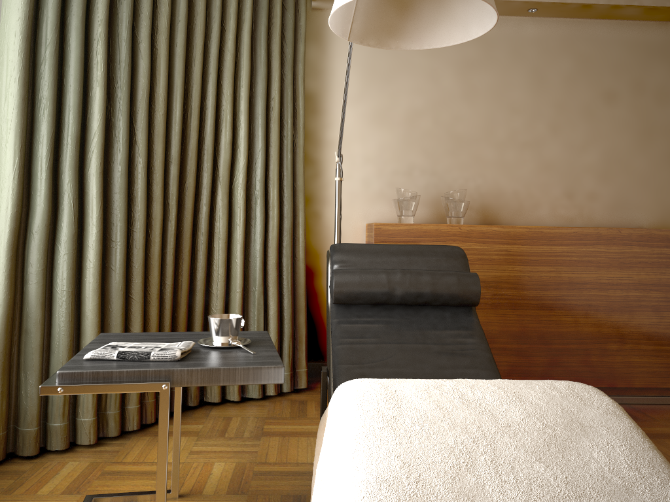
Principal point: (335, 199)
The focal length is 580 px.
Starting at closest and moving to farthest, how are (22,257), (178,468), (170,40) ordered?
(178,468)
(22,257)
(170,40)

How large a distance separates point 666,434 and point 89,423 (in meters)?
2.39

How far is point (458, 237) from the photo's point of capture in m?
2.95

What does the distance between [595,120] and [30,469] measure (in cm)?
332

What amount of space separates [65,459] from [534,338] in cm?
218

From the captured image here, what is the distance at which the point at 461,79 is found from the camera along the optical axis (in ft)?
11.3

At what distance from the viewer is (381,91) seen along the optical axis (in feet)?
11.2

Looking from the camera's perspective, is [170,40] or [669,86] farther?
[669,86]

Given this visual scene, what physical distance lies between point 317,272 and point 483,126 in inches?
51.4

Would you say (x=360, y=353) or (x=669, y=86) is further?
(x=669, y=86)

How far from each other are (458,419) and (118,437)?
172 cm

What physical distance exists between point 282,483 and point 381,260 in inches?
34.9

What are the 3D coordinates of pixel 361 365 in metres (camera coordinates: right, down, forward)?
(0.09, 0.56, 1.94)

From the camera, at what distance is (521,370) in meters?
2.92

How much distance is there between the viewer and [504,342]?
2925 millimetres

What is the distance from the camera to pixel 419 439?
107 cm

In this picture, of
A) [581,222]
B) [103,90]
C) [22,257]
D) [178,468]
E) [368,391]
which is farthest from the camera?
[581,222]

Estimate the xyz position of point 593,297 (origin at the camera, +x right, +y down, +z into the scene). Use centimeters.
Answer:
(132, 51, 296)

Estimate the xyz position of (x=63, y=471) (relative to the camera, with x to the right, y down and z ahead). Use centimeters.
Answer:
(-94, 94, 199)

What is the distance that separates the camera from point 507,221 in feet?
11.2

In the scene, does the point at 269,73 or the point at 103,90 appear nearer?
the point at 103,90

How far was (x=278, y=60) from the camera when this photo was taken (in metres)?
3.04

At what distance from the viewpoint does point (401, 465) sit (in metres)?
1.01
